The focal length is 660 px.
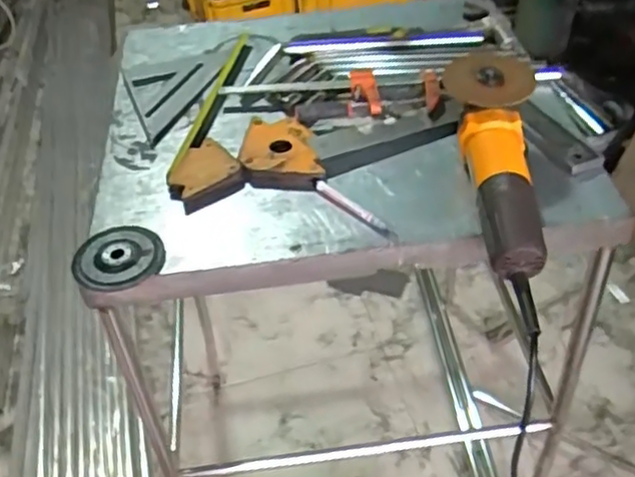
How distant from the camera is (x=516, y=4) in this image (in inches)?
90.62

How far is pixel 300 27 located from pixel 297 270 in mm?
463

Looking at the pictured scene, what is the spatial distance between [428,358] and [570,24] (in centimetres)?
128.1

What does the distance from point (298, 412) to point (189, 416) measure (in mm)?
245

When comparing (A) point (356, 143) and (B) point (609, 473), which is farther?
(B) point (609, 473)

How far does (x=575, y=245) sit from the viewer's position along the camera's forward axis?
0.711m

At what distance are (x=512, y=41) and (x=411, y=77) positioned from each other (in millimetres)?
168

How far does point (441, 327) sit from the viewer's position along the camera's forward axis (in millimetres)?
1626

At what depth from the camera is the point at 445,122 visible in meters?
0.820

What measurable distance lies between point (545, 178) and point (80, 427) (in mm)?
1152

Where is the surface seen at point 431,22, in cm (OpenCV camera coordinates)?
(17.4, -33.0, 100.1)

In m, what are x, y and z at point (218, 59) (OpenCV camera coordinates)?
(-0.147, -0.267, 0.979)

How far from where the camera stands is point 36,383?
1.545 meters

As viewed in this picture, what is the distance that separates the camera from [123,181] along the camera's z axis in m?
0.780

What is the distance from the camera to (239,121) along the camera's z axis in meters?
0.859

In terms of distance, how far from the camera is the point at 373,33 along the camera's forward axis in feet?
3.112

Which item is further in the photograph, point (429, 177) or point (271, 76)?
point (271, 76)

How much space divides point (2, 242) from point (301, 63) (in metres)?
1.327

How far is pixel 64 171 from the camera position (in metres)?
1.999

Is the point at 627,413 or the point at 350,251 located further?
the point at 627,413

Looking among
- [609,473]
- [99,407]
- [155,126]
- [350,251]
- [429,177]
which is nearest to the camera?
[350,251]

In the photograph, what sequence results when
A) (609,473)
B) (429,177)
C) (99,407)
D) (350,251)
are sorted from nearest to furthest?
(350,251)
(429,177)
(609,473)
(99,407)

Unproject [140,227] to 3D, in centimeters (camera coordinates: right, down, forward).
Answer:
(-19.4, -1.2, 71.9)
